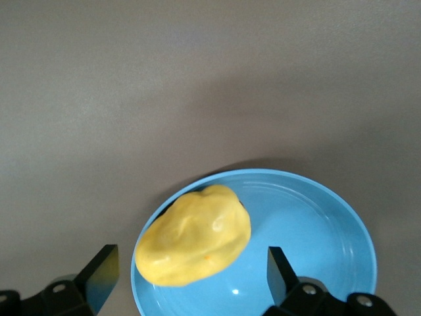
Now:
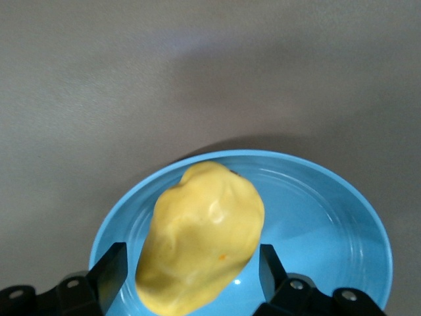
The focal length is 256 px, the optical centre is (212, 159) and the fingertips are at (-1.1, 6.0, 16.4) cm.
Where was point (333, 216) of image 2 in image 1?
[329, 224]
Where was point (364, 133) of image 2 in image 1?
[353, 157]
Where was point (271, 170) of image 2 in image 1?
[277, 184]
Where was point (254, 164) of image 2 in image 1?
[263, 180]
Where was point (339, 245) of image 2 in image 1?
[333, 249]
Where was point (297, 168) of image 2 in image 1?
[299, 184]
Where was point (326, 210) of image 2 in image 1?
[323, 219]
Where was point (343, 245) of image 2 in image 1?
[337, 250]
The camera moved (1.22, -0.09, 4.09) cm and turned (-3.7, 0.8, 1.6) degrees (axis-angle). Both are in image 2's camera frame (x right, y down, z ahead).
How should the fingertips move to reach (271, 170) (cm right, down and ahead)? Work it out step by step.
Match in image 1: (277, 184)
Lens distortion: small
With the camera's turn undone = (277, 184) rotated by (3.7, -0.8, -1.6) degrees = (273, 166)
Disparity in y = 166 - 170 = -4 px, too small to triangulate
Depth ~ 15.7 cm
Right of the camera = (x - centre x) * depth / focal length = (271 - 212) * 15.7 / 256 = 3.6 cm
Down from the camera = (y - centre y) * depth / focal length = (170 - 159) * 15.7 / 256 = 0.7 cm
Offset = (right, down, depth) - fingertips = (3.6, 0.7, 15.7) - (-1.1, 6.0, 16.4) = (4.7, -5.3, -0.7) cm
Between the fingers? no
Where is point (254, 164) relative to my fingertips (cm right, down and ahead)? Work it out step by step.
Match in image 1: (263, 180)
Lens distortion: small
With the camera's turn undone = (263, 180) rotated by (3.7, -0.8, -1.6) degrees = (259, 162)
Disparity in x = 259 - 254 = 5 px, too small to triangulate
Depth ~ 15.5 cm
Right of the camera = (x - centre x) * depth / focal length = (254 - 212) * 15.5 / 256 = 2.5 cm
Down from the camera = (y - centre y) * depth / focal length = (164 - 159) * 15.5 / 256 = 0.3 cm
Offset = (right, down, depth) - fingertips = (2.5, 0.3, 15.5) - (-1.1, 6.0, 16.4) = (3.6, -5.7, -0.9) cm
Between the fingers? no
